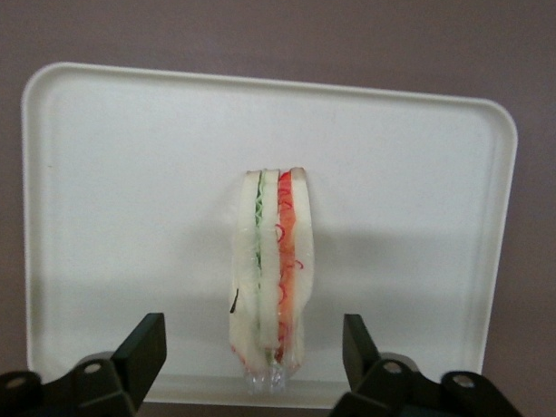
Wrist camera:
how far away is the sandwich at <269, 283> from the camera in this shot
I need it in mm.
Answer: about 205 millimeters
how much further is point <447, 124> than point <160, 353> from the cam
I need it in mm.
Answer: about 132 millimeters
distance camera the tray at <108, 169>
I need it in mm.
Answer: about 275 millimeters
Give the depth of point <168, 130> relative to the camera. I need it in mm.
Answer: about 273 millimeters
Find the depth of point <501, 214>. I need it in mm.
Answer: about 291 millimeters
Checking: how far is point <269, 407> from my camera right now (mm)?
Answer: about 306 millimeters
Compute the depth of point <185, 384> in camera coordinates. I need it in mm.
Answer: about 299 millimeters
How far away from the viewer does point <347, 279> sit (mm)?
Answer: about 293 millimeters
